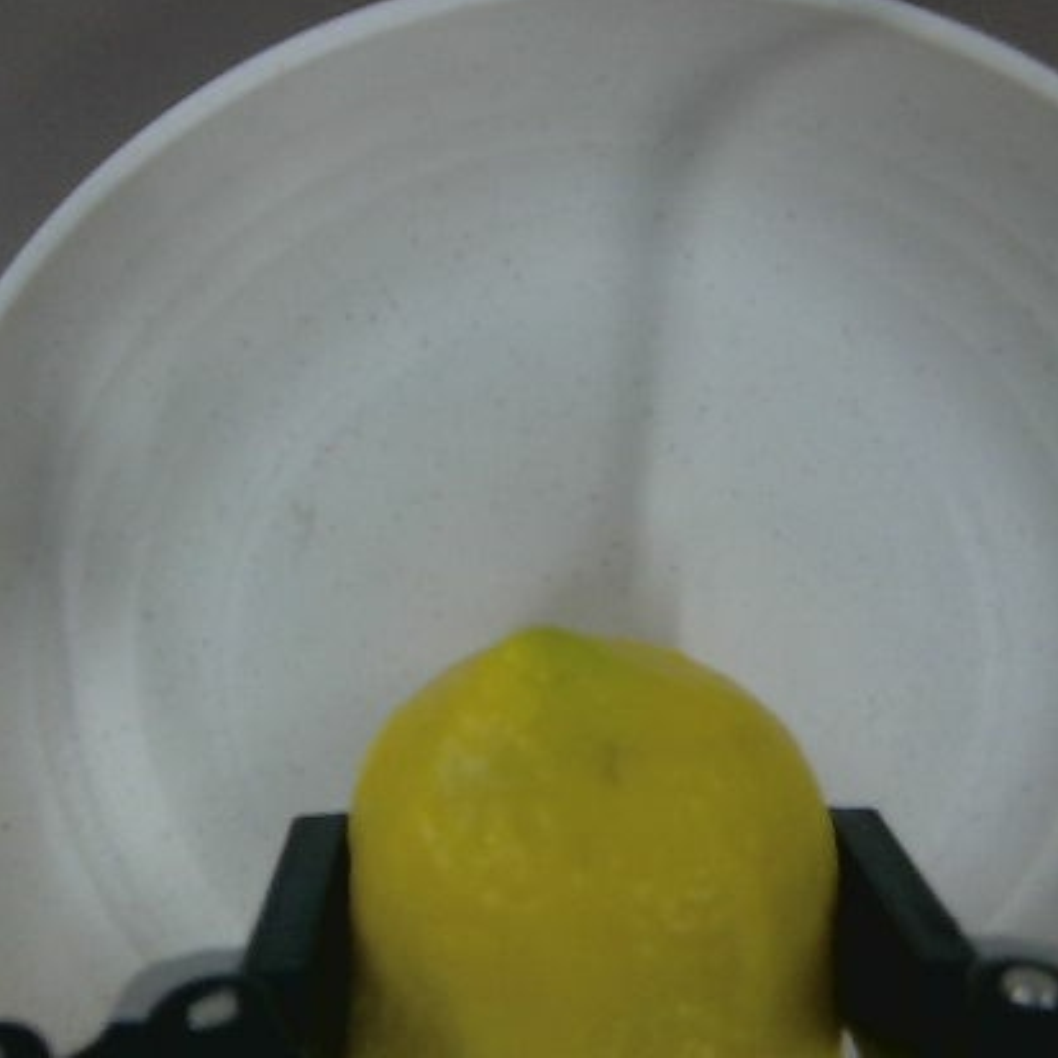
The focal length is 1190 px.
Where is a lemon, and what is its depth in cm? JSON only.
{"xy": [595, 851], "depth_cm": 11.8}
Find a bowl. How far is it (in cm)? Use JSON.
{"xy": [726, 313], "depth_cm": 16.4}
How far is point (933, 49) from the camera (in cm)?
13.7
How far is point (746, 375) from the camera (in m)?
0.166
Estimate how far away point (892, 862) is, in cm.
13.7
